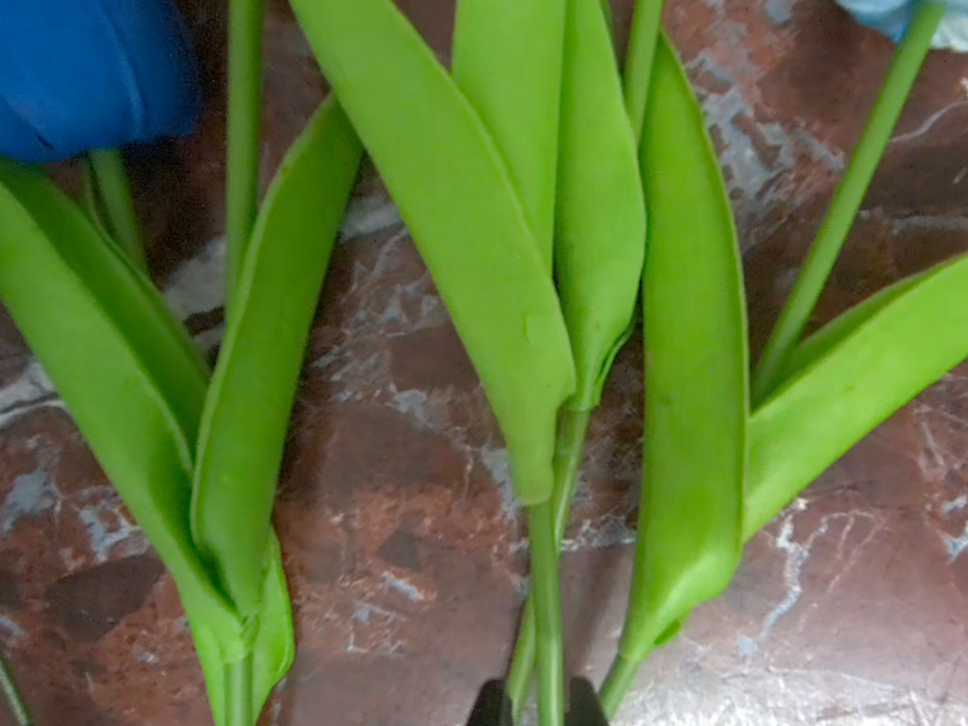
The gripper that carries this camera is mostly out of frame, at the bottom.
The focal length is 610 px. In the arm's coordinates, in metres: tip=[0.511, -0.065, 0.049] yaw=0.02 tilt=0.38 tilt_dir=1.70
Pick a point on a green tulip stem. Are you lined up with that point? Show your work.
Green tulip stem: at (547, 580)
Where the gripper would land: (538, 612)
Error right in the image ≈ 0.002 m
Error up in the image ≈ 0.012 m
Image right, in the arm's axes = (cos(yaw), sin(yaw)) = (cos(0.02), sin(0.02)) = (1.000, 0.020)
Image up, in the arm's axes = (-sin(yaw), cos(yaw)) = (-0.020, 1.000)
Move = error right × image right + error up × image up = 0.002 × (1.000, 0.020) + 0.012 × (-0.020, 1.000) = (0.002, 0.012) m
Target = tip + move = (0.511, -0.065) + (0.002, 0.012) = (0.513, -0.053) m
Length of the move = √(0.002² + 0.012²) = 0.012 m
Lined up (within 0.02 m)? 0.012 < 0.02, so yes
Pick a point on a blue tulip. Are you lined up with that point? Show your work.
Blue tulip: at (45, 4)
Where the gripper would land: (538, 612)
Error right in the image ≈ -0.070 m
Error up in the image ≈ 0.100 m
Image right, in the arm's axes = (cos(yaw), sin(yaw)) = (cos(0.02), sin(0.02)) = (1.000, 0.020)
Image up, in the arm's axes = (-sin(yaw), cos(yaw)) = (-0.020, 1.000)
Move = error right × image right + error up × image up = -0.070 × (1.000, 0.020) + 0.100 × (-0.020, 1.000) = (-0.072, 0.099) m
Target = tip + move = (0.511, -0.065) + (-0.072, 0.099) = (0.439, 0.034) m
Length of the move = √((-0.072)² + 0.099²) = 0.122 m
Lined up (within 0.02 m)? 0.122 ≥ 0.02, so no
